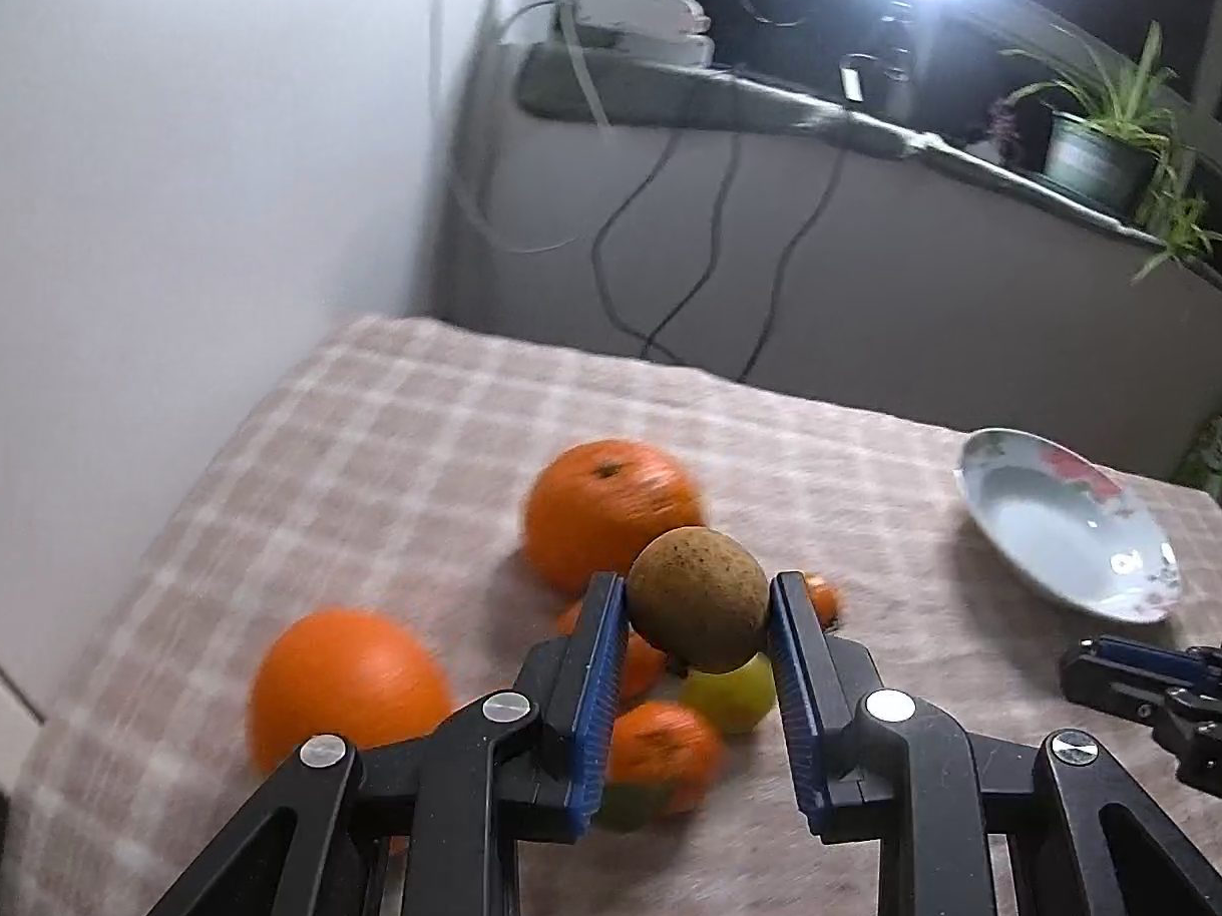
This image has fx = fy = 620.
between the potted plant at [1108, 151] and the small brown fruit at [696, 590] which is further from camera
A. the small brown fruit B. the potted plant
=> B
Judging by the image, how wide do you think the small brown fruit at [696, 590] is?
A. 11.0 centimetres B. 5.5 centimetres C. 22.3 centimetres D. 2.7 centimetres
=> D
